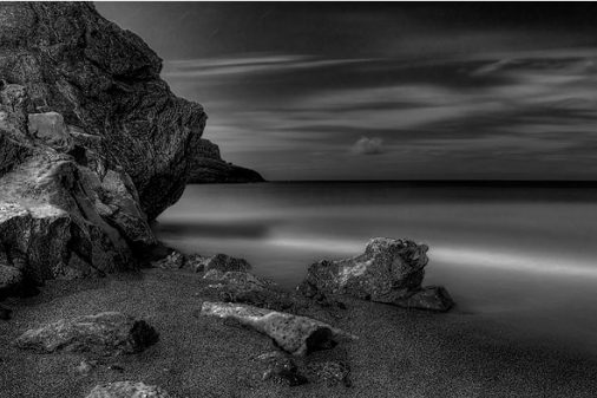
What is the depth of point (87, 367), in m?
4.875
